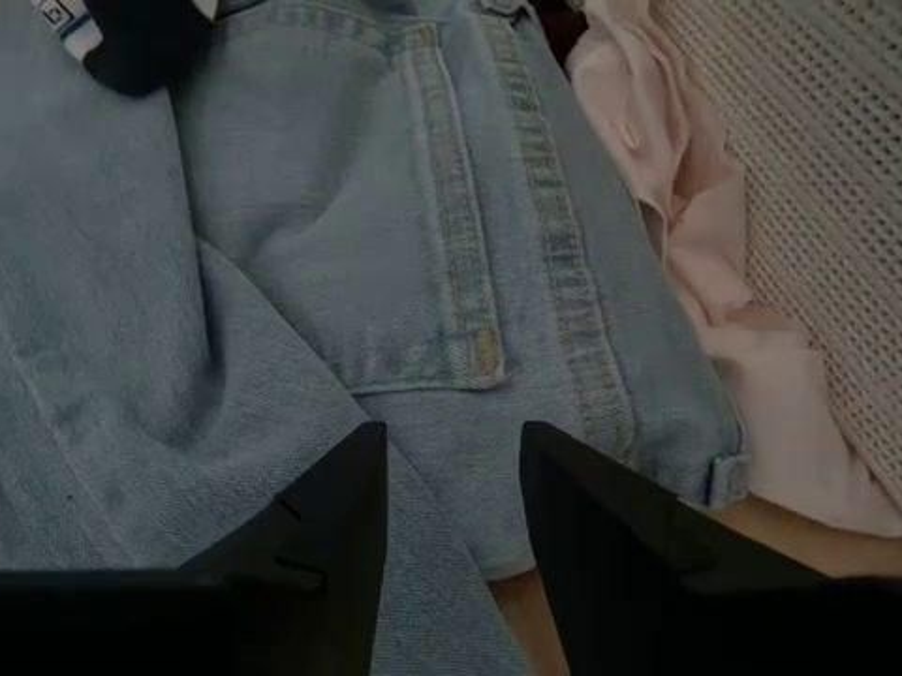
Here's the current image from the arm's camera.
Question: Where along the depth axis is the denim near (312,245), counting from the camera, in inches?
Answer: 7.2

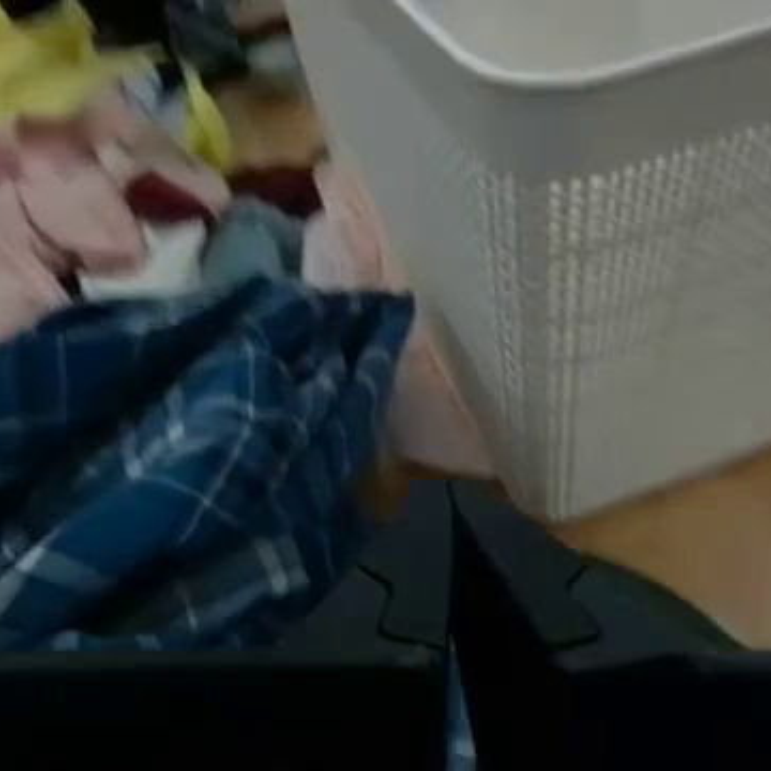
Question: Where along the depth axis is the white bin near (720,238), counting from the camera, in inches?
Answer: 7.5

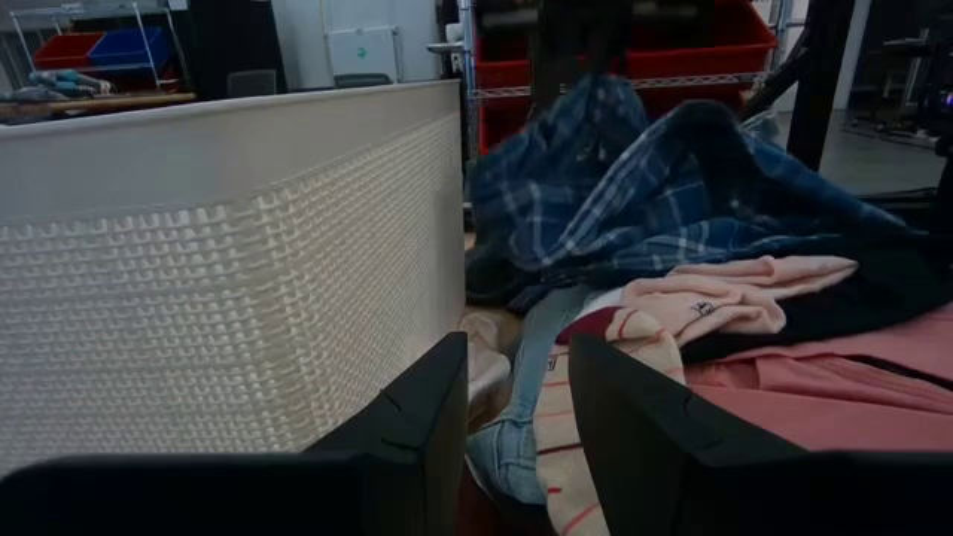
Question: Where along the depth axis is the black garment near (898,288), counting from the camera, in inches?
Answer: 8.6

